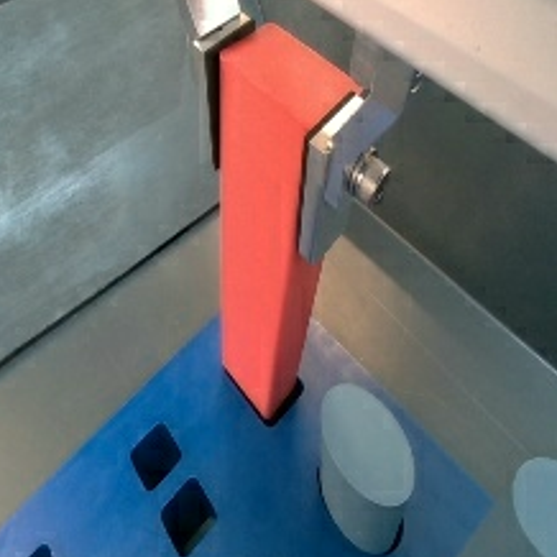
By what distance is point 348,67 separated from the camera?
35.1 cm

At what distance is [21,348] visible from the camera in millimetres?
318

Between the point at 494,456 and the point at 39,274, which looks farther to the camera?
the point at 39,274

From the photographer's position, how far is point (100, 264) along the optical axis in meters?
0.342

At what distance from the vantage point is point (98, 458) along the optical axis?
219 millimetres

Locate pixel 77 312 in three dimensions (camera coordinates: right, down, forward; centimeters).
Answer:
(-17.5, 2.3, 33.6)

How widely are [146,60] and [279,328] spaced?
291mm

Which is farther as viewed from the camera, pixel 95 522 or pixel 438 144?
pixel 438 144

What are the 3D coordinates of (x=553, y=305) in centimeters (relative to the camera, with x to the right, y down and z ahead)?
(18.2, 1.3, 27.4)

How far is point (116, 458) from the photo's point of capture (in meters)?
0.218

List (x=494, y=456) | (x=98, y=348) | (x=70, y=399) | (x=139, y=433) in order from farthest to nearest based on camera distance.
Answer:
1. (x=98, y=348)
2. (x=70, y=399)
3. (x=494, y=456)
4. (x=139, y=433)

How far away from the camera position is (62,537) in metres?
0.199

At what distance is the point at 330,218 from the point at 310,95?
0.031 metres

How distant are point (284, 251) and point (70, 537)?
6.42 inches

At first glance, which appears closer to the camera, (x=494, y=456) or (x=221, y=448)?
(x=221, y=448)

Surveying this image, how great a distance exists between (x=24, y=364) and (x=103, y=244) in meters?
0.097

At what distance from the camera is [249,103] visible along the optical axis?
12.1 centimetres

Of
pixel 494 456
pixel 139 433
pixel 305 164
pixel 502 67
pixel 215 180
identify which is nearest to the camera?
pixel 502 67

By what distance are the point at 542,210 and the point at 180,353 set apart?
9.55 inches

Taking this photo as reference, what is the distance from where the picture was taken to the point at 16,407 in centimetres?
29.4

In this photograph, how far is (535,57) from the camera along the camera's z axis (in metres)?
0.064

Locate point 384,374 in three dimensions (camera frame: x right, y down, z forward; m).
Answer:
(0.075, 0.051, 0.289)

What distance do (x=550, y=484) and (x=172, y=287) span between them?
0.952ft
